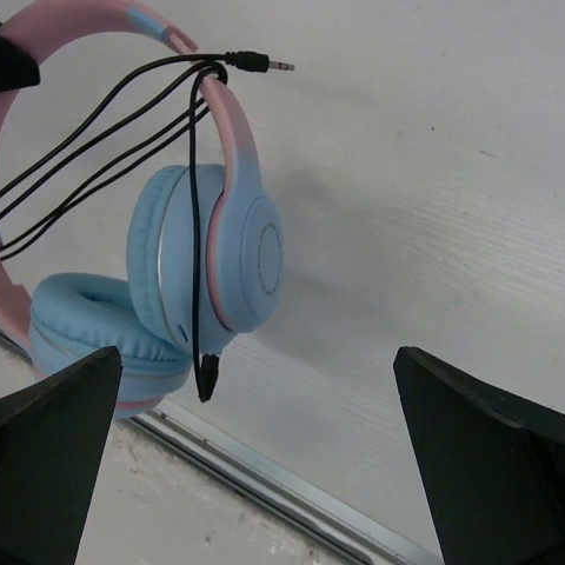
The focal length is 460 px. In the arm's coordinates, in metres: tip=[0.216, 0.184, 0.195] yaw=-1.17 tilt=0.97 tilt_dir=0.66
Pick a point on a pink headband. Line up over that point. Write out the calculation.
Pink headband: at (46, 26)
Where the gripper would land: (354, 337)
Offset right in the picture ≈ -0.123 m
Offset up in the picture ≈ 0.161 m
Picture right, in the arm's axes = (cos(yaw), sin(yaw)) = (cos(-1.17), sin(-1.17)) = (0.390, -0.921)
Picture up, in the arm's axes = (-sin(yaw), cos(yaw)) = (0.921, 0.390)
Move = offset right * picture right + offset up * picture up = -0.123 * (0.390, -0.921) + 0.161 * (0.921, 0.390) = (0.100, 0.176) m
New position = tip + move = (0.216, 0.184) + (0.100, 0.176) = (0.316, 0.360) m
Distance to move = sqrt(0.100^2 + 0.176^2) = 0.202 m
Lined up before moving (within 0.02 m)? 0.202 >= 0.02, so no
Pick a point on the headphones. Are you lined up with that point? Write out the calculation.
Headphones: at (77, 314)
Where the gripper would land: (354, 337)
Offset right in the picture ≈ -0.095 m
Offset up in the picture ≈ 0.015 m
Picture right, in the arm's axes = (cos(yaw), sin(yaw)) = (cos(-1.17), sin(-1.17)) = (0.390, -0.921)
Picture up, in the arm's axes = (-sin(yaw), cos(yaw)) = (0.921, 0.390)
Move = offset right * picture right + offset up * picture up = -0.095 * (0.390, -0.921) + 0.015 * (0.921, 0.390) = (-0.023, 0.093) m
New position = tip + move = (0.216, 0.184) + (-0.023, 0.093) = (0.193, 0.277) m
Distance to move = sqrt((-0.023)^2 + 0.093^2) = 0.096 m
Lined up (within 0.02 m)? 0.096 >= 0.02, so no
